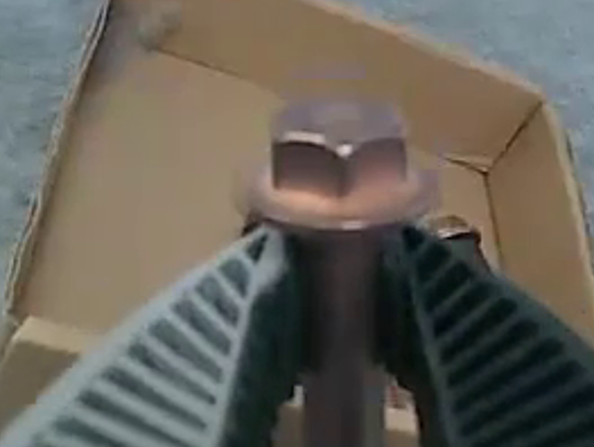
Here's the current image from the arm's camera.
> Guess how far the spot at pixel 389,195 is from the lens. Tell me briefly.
Approximately 4.4 in.
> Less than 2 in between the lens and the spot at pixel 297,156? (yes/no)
no
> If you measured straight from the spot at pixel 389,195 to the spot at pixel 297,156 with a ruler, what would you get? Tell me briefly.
About 0.4 in, straight-line.
